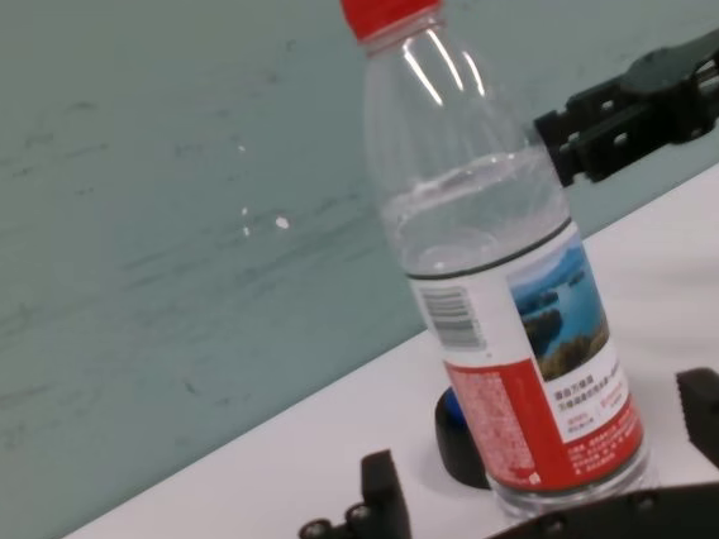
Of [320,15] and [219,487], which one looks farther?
[320,15]

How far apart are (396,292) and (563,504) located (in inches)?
12.62

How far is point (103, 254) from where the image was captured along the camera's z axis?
493 millimetres

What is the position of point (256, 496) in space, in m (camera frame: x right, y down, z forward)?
(-0.061, 0.134, 0.446)

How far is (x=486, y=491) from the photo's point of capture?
0.36 metres

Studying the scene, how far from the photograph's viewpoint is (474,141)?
0.25 m

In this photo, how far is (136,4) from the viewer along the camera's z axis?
0.49 metres

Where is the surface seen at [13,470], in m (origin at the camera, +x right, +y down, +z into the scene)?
(-0.217, 0.126, 0.480)

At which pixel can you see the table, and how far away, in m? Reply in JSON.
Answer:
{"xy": [268, 485], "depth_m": 0.454}

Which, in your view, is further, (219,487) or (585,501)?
(219,487)

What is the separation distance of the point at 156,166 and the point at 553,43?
1.115ft

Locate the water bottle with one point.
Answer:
(498, 282)

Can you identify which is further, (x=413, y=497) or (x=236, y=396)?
(x=236, y=396)

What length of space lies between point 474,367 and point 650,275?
31.4 cm

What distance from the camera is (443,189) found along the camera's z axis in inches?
9.99

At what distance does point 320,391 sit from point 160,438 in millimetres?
118

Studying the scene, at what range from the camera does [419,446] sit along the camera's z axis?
42.9 centimetres

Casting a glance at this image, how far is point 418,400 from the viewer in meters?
0.49

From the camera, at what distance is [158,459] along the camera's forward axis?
518 mm
